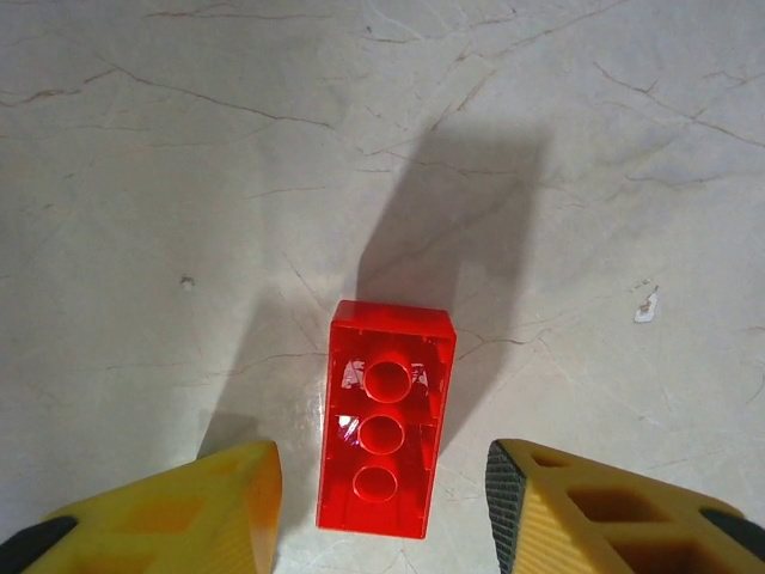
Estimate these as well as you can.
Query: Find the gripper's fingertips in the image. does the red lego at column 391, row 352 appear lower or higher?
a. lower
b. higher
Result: b
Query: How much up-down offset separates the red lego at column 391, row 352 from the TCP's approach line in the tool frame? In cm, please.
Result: Up 0.4 cm
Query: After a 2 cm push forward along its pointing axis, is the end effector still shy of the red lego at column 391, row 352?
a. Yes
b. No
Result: a
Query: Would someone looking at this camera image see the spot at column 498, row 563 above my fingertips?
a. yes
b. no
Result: b
